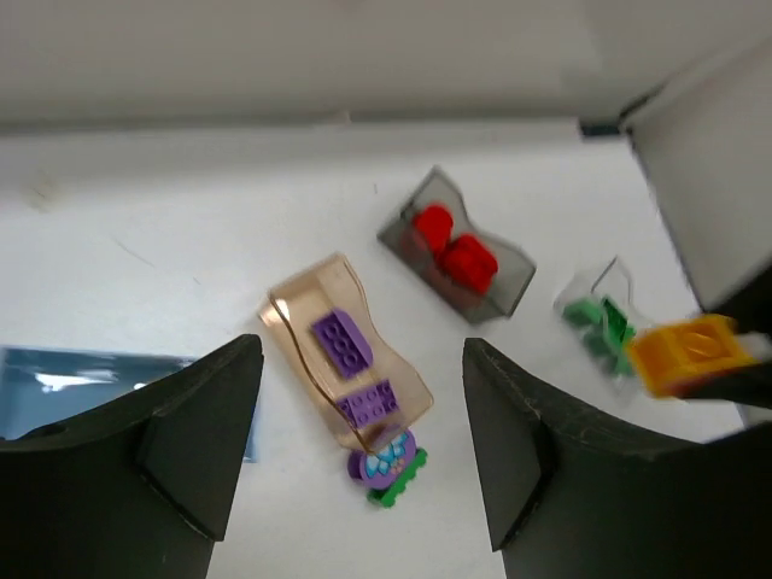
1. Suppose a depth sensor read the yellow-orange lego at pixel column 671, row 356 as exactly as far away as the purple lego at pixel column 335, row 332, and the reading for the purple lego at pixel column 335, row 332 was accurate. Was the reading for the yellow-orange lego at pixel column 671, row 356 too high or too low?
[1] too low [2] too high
[2]
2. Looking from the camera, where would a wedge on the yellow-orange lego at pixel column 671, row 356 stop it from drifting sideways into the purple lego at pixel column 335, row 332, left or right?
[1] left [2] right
[1]
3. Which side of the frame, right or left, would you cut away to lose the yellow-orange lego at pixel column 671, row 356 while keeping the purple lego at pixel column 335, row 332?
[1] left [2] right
[2]
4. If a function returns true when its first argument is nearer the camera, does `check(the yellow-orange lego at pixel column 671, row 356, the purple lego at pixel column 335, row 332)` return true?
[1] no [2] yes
[2]
